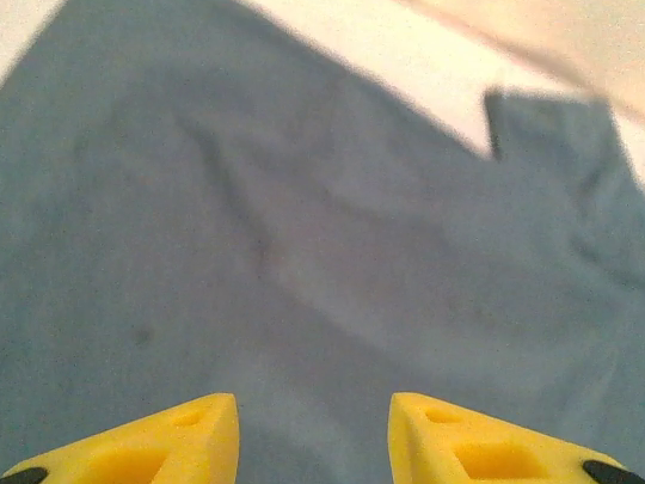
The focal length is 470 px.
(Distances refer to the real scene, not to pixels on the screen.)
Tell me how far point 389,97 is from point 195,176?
18.5cm

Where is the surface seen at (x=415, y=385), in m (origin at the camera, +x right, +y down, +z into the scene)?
(0.062, 0.097, 0.319)

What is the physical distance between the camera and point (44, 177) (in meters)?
0.255

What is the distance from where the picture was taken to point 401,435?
84mm

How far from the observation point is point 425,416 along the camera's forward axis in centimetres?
8.0

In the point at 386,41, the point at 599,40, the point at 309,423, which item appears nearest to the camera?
the point at 309,423

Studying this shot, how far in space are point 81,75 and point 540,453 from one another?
30.9cm

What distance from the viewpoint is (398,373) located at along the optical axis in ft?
1.037

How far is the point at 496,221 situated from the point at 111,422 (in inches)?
12.79

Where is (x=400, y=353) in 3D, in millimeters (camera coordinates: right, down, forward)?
(53, 76, 322)

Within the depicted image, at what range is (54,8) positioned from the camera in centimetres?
28.6

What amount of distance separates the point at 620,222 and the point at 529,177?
0.409ft

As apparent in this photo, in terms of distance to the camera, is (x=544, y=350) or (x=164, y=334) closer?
(x=164, y=334)

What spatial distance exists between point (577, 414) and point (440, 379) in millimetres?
137

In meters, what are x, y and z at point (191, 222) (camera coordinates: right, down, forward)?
(-0.080, -0.012, 0.285)

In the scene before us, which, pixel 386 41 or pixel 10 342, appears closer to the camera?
pixel 10 342

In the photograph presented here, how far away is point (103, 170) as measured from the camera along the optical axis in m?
0.271

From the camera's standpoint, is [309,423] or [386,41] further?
[386,41]

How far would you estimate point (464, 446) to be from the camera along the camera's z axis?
7.1 cm

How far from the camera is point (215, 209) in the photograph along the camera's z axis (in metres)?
0.295

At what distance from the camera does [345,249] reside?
329 mm

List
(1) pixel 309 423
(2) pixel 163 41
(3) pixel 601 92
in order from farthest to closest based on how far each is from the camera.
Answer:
(3) pixel 601 92
(2) pixel 163 41
(1) pixel 309 423

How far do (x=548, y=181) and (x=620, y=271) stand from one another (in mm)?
113
